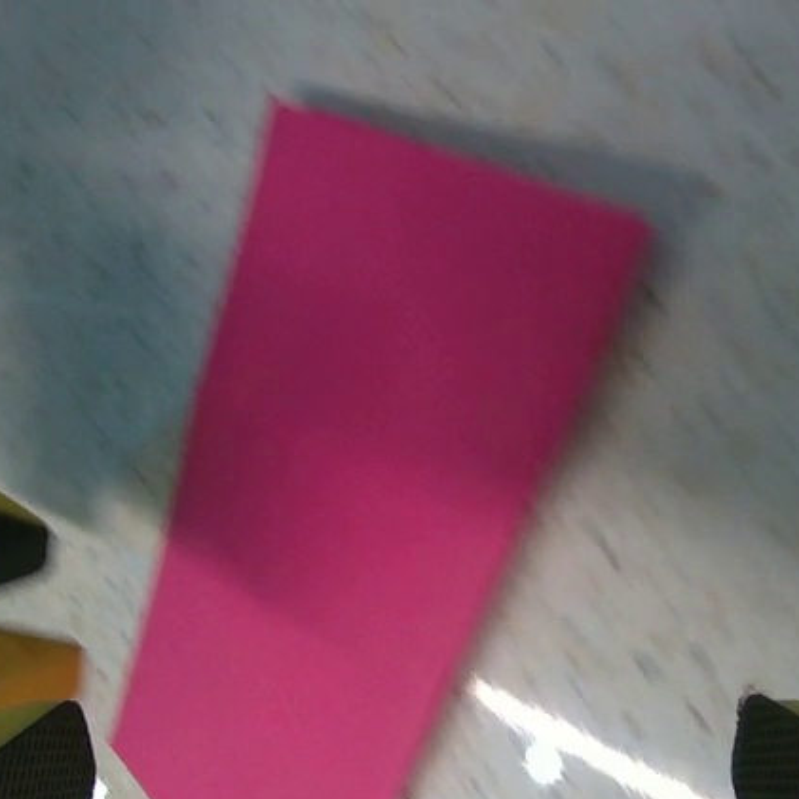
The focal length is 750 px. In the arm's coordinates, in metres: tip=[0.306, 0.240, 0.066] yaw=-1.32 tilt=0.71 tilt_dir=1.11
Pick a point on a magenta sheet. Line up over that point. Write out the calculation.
Magenta sheet: pixel (420, 321)
Going straight down, the gripper lands at: (580, 638)
Offset right in the image ~ -0.034 m
Offset up in the image ~ 0.064 m
Image right, in the arm's axes = (cos(yaw), sin(yaw)) = (cos(-1.32), sin(-1.32)) = (0.248, -0.969)
Image up, in the arm's axes = (-sin(yaw), cos(yaw)) = (0.969, 0.248)
Move = offset right * image right + offset up * image up = -0.034 * (0.248, -0.969) + 0.064 * (0.969, 0.248) = (0.054, 0.049) m
New position = tip + move = (0.306, 0.240) + (0.054, 0.049) = (0.360, 0.289) m
Length of the move = sqrt(0.054**2 + 0.049**2) = 0.073 m
Lined up already (within 0.02 m)? 0.073 >= 0.02, so no
